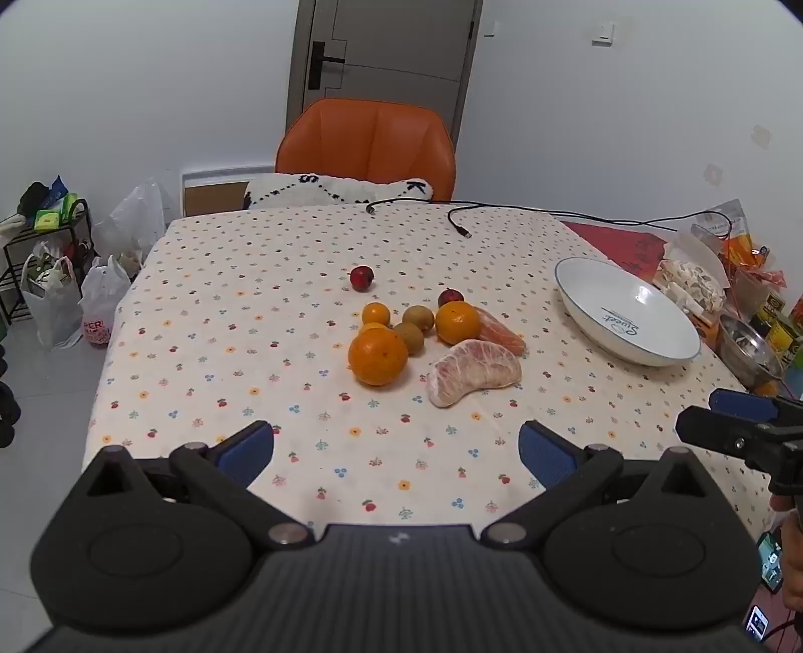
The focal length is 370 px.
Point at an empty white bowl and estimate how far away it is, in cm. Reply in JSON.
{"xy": [628, 316], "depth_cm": 41.8}
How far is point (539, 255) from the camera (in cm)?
53.2
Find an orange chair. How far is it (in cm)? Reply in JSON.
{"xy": [367, 146], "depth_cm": 94.0}
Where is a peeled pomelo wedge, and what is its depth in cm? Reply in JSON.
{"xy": [471, 370], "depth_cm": 28.7}
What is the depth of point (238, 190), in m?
1.47
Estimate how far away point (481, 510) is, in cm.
20.7
